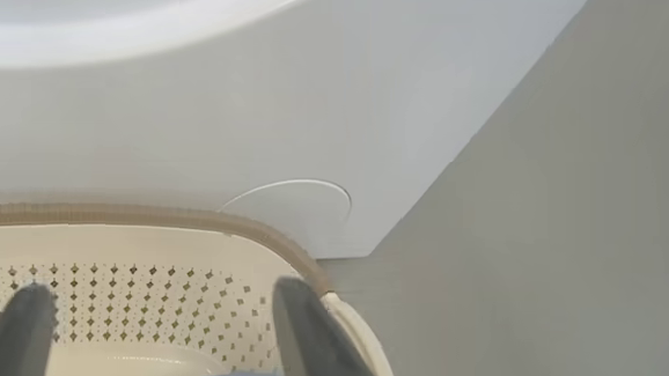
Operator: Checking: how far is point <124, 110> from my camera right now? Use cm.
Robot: 28.7 centimeters, roughly.
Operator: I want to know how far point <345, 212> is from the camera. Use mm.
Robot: I'd say 450 millimeters.
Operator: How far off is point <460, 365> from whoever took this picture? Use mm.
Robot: It's roughly 505 millimeters from the lens.
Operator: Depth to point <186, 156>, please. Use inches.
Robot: 13.2 inches.
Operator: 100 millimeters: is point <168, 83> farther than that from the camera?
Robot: yep
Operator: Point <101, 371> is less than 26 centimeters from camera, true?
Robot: nope
